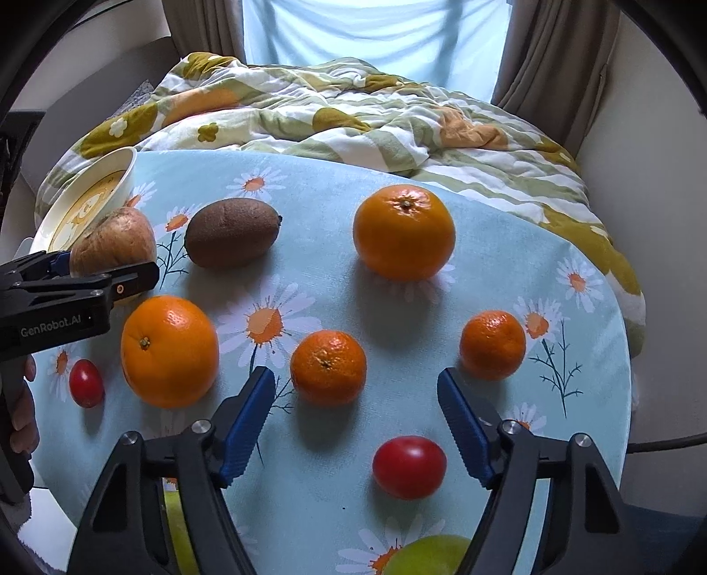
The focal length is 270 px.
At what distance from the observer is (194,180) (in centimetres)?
21.6

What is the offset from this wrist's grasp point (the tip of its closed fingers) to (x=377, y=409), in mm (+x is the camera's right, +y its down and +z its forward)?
(11, 19, 3)

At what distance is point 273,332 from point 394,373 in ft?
0.233

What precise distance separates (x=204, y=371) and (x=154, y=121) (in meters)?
0.953

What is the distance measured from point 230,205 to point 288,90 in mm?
795

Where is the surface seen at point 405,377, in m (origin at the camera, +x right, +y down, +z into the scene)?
(0.028, 0.040, 0.140)

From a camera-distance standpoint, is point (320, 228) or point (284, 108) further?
point (284, 108)

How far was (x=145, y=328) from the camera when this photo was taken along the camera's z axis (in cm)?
9.9

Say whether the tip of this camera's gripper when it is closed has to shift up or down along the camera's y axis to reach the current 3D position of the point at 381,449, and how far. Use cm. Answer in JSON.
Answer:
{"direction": "down", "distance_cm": 2.9}

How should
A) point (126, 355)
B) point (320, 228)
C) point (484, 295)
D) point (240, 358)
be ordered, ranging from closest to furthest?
1. point (126, 355)
2. point (240, 358)
3. point (484, 295)
4. point (320, 228)

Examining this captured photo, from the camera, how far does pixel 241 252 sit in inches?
5.96

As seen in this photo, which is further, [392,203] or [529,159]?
[529,159]

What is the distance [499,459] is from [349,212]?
0.591 feet

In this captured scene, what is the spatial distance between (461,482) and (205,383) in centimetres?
14.0

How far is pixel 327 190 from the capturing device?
20.5cm

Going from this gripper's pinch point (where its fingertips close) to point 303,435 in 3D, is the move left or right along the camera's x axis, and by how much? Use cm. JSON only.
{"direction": "left", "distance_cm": 2.7}

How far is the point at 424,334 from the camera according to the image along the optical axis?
0.498ft

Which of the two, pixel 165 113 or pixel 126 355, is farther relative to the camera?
pixel 165 113

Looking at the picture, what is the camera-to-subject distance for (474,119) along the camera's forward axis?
679 millimetres

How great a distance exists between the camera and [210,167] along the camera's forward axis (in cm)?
22.5

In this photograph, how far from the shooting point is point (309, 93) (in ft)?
2.063

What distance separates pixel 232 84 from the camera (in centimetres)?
57.7

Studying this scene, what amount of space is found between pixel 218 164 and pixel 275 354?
214 mm

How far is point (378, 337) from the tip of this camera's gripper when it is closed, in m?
0.030

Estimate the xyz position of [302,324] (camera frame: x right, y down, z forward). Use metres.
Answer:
(-0.029, 0.013, 0.152)

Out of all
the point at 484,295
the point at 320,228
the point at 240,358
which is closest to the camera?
the point at 240,358

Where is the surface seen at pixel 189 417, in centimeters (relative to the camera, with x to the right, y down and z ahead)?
(-9.3, 6.5, 12.3)
